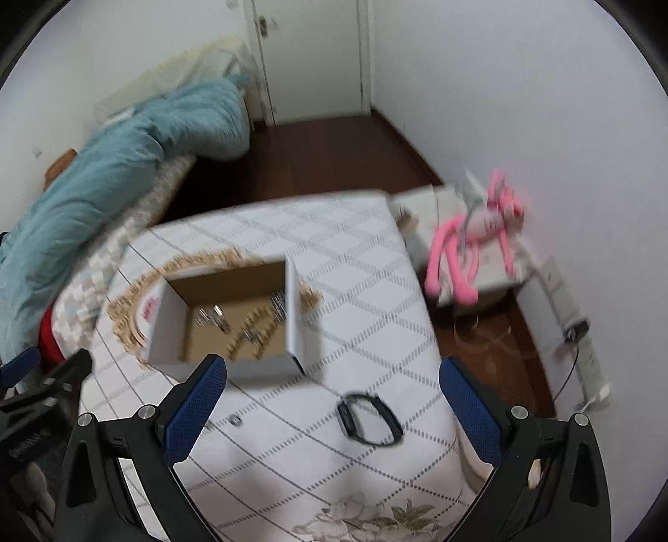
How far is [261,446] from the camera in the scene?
230mm

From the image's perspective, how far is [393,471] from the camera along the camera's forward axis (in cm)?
20.7

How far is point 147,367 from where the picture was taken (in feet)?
0.933

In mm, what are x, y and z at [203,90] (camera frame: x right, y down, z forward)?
(-737, -1105, 1026)

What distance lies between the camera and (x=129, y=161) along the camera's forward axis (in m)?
0.445

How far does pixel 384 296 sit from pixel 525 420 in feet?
0.910

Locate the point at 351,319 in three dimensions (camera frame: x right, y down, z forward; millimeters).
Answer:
(24, 46, 316)

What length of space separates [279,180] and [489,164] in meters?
1.043

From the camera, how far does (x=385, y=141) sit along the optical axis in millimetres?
1550

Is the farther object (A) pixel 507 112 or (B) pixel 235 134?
(B) pixel 235 134

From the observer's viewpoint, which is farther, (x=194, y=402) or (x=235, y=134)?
(x=235, y=134)

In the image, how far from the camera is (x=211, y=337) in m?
0.308

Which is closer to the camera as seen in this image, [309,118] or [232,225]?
[232,225]

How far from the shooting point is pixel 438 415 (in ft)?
0.775

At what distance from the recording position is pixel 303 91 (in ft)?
5.564

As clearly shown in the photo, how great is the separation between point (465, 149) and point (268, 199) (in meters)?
0.939

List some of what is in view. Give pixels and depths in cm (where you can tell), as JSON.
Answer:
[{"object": "black wristband", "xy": [370, 419], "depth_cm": 24.3}, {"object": "ring", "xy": [235, 419]}, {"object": "pink plush toy", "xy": [473, 244], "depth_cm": 69.4}, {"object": "beaded bracelet", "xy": [251, 329]}, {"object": "open cardboard box", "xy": [292, 317], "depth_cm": 24.3}]

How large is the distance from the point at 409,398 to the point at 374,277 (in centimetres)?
16.8
